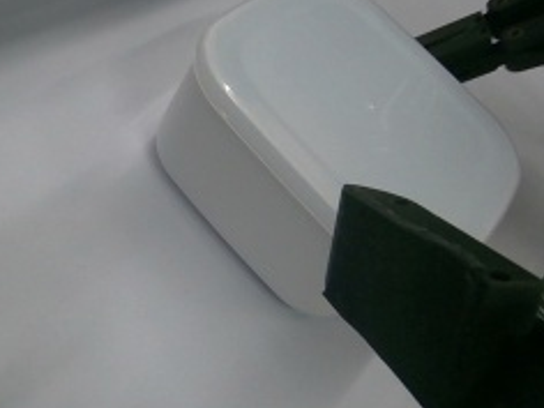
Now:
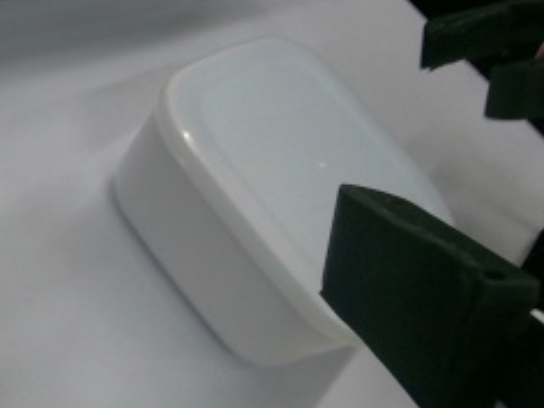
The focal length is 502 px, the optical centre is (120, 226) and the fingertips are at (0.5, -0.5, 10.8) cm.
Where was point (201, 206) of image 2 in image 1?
[247, 159]
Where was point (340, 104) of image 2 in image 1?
[389, 42]
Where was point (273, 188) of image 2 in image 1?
[321, 135]
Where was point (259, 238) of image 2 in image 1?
[309, 187]
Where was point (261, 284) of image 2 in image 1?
[313, 234]
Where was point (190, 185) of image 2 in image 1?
[234, 139]
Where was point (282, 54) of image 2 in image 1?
out of view
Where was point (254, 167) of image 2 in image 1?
[300, 114]
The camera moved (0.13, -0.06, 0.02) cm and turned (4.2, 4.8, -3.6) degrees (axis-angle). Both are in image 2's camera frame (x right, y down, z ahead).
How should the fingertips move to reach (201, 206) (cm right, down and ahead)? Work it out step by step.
Match in image 1: (247, 159)
Lens distortion: small
Corrected for the turn = (247, 159) rotated by (-4.2, -4.8, 3.6) degrees = (205, 204)
Shift in x = 205 − 201 = 4 px, too small to triangulate
Depth by eye ≈ 18.1 cm
Right of the camera = (x − centre x) × depth / focal length = (201 − 120) × 18.1 / 502 = 2.9 cm
Down from the camera = (y − centre y) × depth / focal length = (206 − 226) × 18.1 / 502 = -0.7 cm
From the fingertips = (right, down, depth) − fingertips = (2.9, -0.7, 18.1) − (0.5, -0.5, 10.8) = (2.4, -0.2, 7.3) cm
Would the fingertips close on that exact spot? no
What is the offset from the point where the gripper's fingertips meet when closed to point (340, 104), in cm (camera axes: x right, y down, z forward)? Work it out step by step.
Match in image 1: (389, 42)
Lens distortion: small
Corrected for the turn = (389, 42) rotated by (-4.2, -4.8, 3.6) degrees = (341, 104)
Shift in x = 341 − 340 = 1 px, too small to triangulate
Depth by eye ≈ 22.5 cm
Right of the camera = (x − centre x) × depth / focal length = (340 − 120) × 22.5 / 502 = 9.9 cm
Down from the camera = (y − centre y) × depth / focal length = (104 − 226) × 22.5 / 502 = -5.5 cm
From the fingertips = (right, down, depth) − fingertips = (9.9, -5.5, 22.5) − (0.5, -0.5, 10.8) = (9.4, -5.0, 11.7) cm
Would the fingertips close on that exact spot? no
